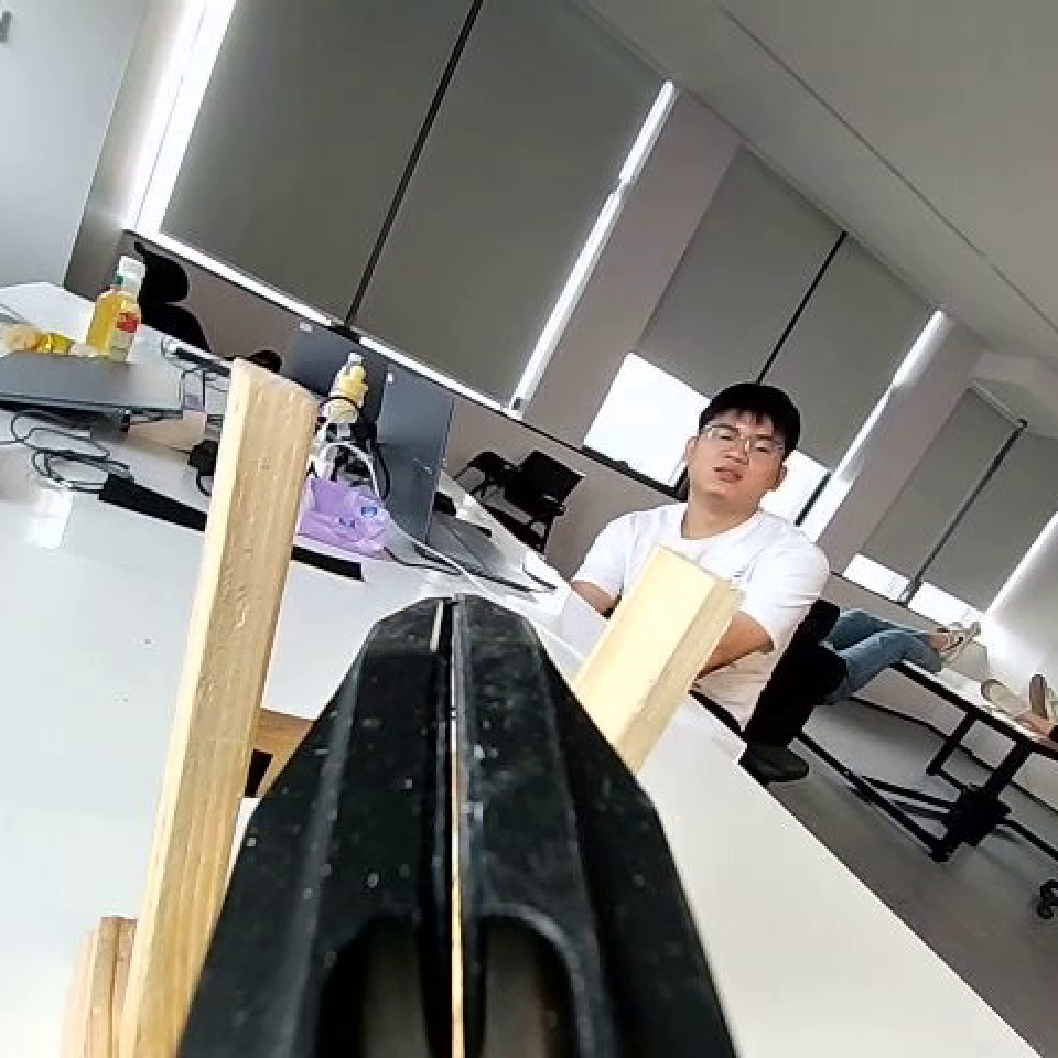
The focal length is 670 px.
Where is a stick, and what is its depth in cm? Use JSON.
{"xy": [263, 461], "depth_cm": 16.1}
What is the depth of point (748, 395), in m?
1.250
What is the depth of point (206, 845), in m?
0.181
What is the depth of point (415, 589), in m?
0.842
